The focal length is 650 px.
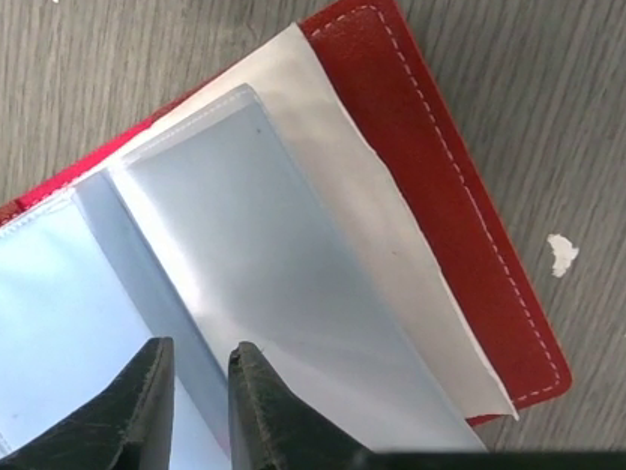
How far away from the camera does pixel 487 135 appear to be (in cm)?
16.0

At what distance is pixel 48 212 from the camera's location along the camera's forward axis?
154mm

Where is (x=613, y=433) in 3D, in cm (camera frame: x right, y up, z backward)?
(7.6, -5.1, -17.7)

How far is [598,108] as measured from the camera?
15.9 cm

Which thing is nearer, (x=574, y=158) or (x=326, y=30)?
(x=326, y=30)

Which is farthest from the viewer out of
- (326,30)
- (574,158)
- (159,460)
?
(574,158)

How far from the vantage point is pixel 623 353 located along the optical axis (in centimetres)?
17.2

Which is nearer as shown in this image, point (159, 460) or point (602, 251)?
point (159, 460)

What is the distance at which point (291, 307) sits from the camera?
15.3 centimetres

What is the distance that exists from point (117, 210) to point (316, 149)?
5.1 cm

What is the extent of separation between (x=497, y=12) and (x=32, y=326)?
0.444 feet

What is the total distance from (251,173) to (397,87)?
3.6 cm

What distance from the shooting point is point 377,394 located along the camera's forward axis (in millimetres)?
157

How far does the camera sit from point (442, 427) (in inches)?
6.25

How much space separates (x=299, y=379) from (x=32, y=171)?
8.6cm

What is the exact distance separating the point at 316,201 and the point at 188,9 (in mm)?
55

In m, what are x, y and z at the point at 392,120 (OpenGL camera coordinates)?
(0.016, 0.024, -0.146)

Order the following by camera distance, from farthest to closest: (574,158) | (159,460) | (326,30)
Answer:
(574,158), (326,30), (159,460)

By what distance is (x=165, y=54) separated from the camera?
155 millimetres

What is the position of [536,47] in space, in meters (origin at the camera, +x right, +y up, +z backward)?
(0.049, 0.041, -0.156)

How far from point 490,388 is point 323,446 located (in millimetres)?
85

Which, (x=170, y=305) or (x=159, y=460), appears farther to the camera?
(x=170, y=305)

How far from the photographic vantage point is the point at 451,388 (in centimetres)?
15.7
